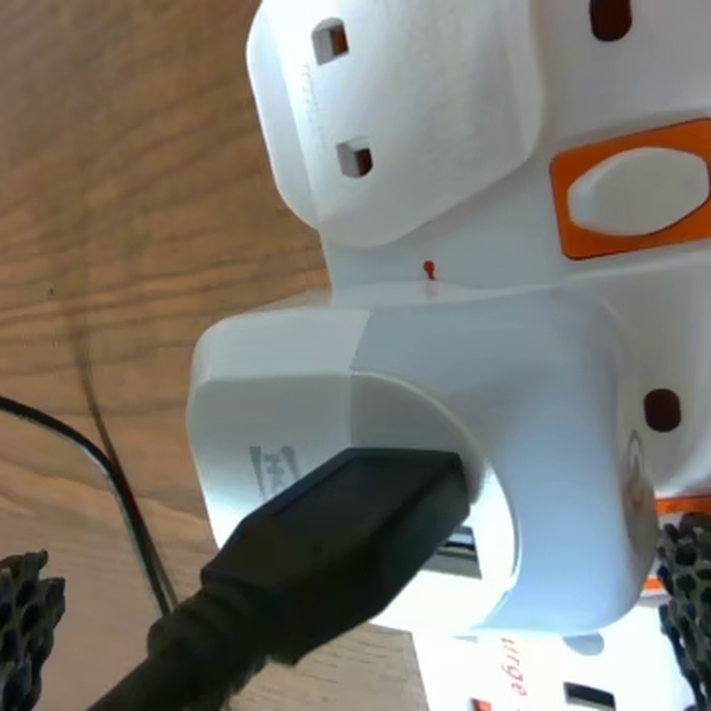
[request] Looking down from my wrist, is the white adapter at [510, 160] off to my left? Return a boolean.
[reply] false
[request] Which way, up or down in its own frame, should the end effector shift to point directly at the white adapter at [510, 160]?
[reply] up
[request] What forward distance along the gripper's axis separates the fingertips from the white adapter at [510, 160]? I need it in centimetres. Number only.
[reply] 2.3
